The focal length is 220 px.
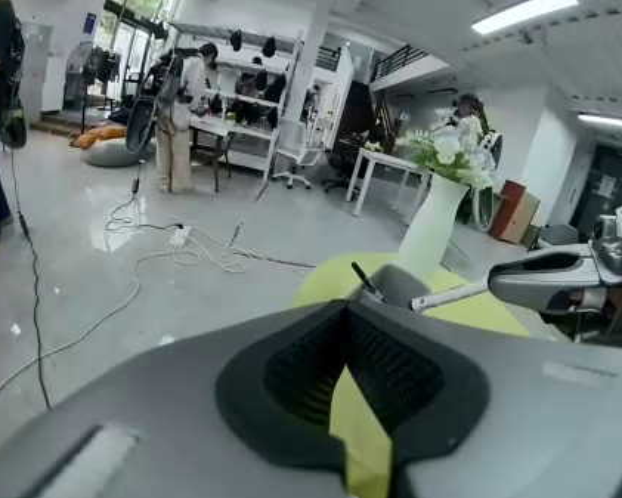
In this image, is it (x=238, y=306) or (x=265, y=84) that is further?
(x=265, y=84)

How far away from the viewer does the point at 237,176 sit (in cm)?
272.6

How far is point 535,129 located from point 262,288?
436.7 cm

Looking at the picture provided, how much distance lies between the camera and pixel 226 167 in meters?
2.896

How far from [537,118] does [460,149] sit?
4.147 meters

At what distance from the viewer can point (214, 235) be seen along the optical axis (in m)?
1.570

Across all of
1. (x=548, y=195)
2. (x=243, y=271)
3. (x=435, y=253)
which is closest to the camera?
(x=435, y=253)

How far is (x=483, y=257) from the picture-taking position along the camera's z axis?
2.277 m

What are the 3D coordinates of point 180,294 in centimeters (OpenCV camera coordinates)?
(-64.5, 24.5, 108.1)

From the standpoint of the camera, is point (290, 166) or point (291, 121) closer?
point (291, 121)

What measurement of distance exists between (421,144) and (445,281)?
33.7 centimetres

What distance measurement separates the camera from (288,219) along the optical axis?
2.086 m

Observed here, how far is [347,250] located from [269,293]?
821 millimetres

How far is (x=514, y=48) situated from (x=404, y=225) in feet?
9.205

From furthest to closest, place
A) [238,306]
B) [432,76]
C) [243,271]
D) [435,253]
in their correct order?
[432,76] > [243,271] > [238,306] > [435,253]

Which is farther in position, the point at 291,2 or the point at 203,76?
the point at 291,2

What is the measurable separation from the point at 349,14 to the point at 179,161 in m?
2.990

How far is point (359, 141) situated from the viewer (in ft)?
10.337

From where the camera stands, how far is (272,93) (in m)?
2.293

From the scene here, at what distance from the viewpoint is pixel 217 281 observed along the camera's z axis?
4.041ft

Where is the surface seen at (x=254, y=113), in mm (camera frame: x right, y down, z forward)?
(-787, -1729, 2549)

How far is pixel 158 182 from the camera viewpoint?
73.71 inches

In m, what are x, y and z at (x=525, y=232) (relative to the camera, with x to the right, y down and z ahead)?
(3.786, -0.090, 2.953)
